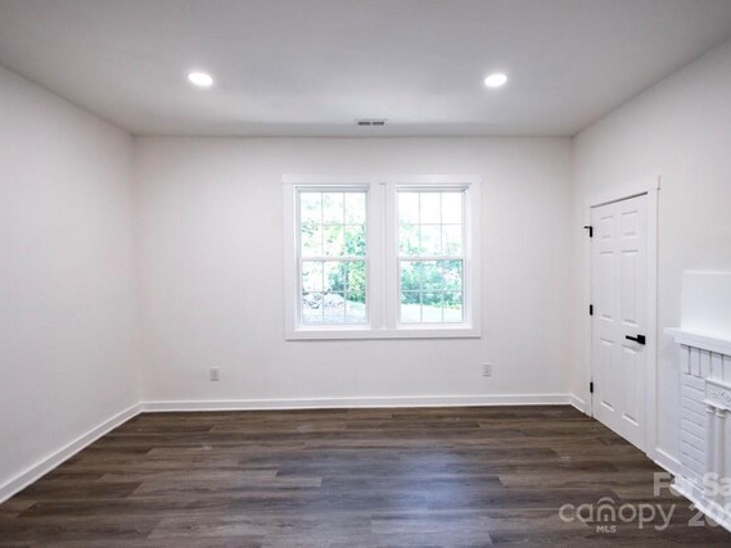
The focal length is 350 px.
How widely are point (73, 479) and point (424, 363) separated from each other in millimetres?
2812

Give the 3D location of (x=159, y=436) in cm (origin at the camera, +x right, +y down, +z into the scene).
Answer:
(-171, 136, 300)

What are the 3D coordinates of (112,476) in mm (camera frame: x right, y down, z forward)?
(-1705, 1371, 2442)

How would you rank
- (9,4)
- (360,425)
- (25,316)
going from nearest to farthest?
(9,4) → (25,316) → (360,425)

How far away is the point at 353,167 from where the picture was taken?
349 cm

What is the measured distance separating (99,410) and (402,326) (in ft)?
8.97

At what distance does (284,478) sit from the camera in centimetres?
237

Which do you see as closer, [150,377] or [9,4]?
[9,4]

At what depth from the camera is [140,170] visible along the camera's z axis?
3.48 meters

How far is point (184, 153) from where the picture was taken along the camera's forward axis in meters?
3.46

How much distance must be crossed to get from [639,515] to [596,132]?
2880 mm

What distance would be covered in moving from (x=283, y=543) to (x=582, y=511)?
5.43ft

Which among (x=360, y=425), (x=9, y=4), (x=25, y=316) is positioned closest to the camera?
(x=9, y=4)

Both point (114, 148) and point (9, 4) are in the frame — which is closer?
point (9, 4)

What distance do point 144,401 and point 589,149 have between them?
4.86 meters

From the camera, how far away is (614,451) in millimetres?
2586

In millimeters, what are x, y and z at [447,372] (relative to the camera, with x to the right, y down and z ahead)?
(829, 989, 3515)

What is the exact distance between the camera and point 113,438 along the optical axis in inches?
118

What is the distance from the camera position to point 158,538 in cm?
188

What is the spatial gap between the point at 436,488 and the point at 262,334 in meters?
2.09

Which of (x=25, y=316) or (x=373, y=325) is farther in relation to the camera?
(x=373, y=325)

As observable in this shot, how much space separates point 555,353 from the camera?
3.49 m

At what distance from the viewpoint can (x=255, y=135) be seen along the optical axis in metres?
3.44
